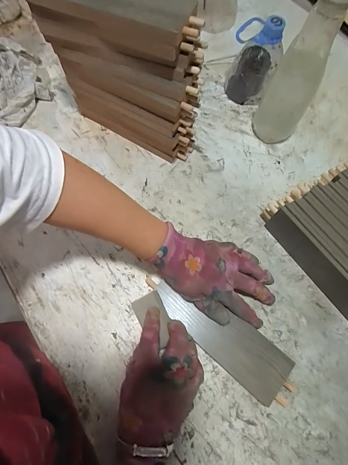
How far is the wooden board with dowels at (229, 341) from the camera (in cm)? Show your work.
Edges: (148, 277), (279, 392)
Real span ≈ 23.8 cm
Span in pixels = √((279 - 148)² + (392 - 277)²) = 174 px
Focal length ≈ 260 px
Distance from the camera = focal length × real span / span in pixels = 260 × 23.8 / 174 = 35.6 cm
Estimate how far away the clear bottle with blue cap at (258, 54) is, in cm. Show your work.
Edges: (271, 15), (249, 104)
Real span ≈ 16.3 cm
Span in pixels = √((271 - 249)² + (104 - 15)²) = 92 px
Distance from the camera = focal length × real span / span in pixels = 260 × 16.3 / 92 = 46.1 cm
